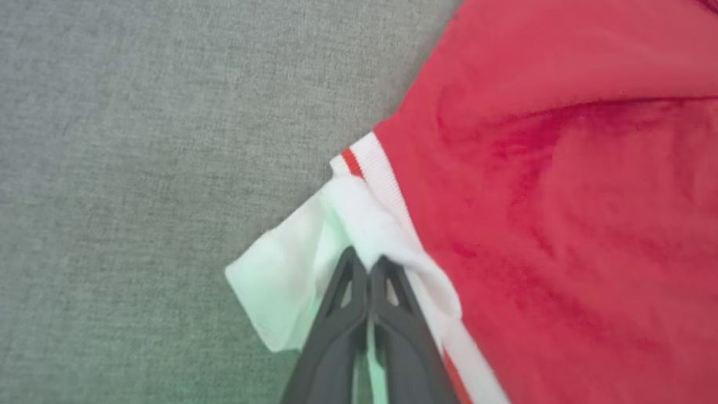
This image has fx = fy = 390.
Of the spot at x=127, y=193 and the spot at x=418, y=6, the one nearer the lens is the spot at x=127, y=193.
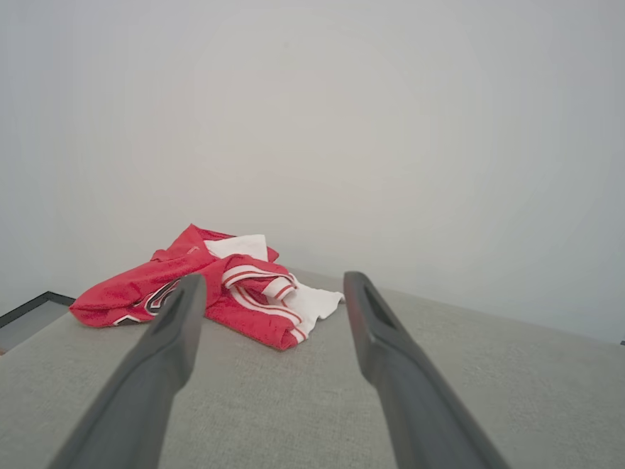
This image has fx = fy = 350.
Of the spot at x=307, y=371 and the spot at x=546, y=195, the one nearer the lens is the spot at x=307, y=371.
